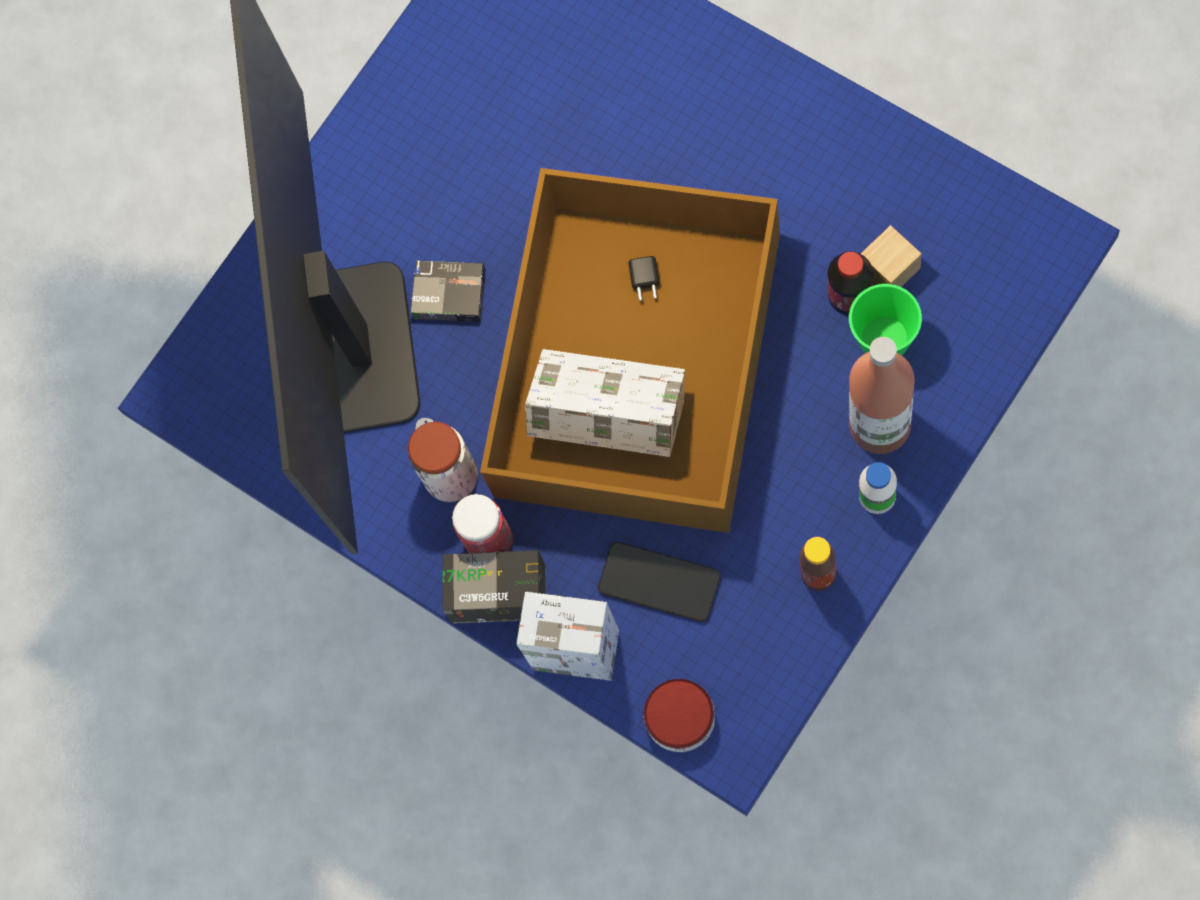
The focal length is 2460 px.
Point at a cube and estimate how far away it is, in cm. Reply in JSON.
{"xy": [892, 258], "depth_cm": 307.1}
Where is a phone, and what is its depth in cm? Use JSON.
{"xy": [659, 581], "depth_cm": 303.4}
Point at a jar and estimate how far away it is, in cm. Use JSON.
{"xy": [442, 461], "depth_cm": 296.6}
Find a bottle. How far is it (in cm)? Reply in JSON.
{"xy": [877, 488], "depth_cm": 295.1}
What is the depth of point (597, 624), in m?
2.87
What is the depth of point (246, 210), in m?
3.92
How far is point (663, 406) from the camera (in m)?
3.01
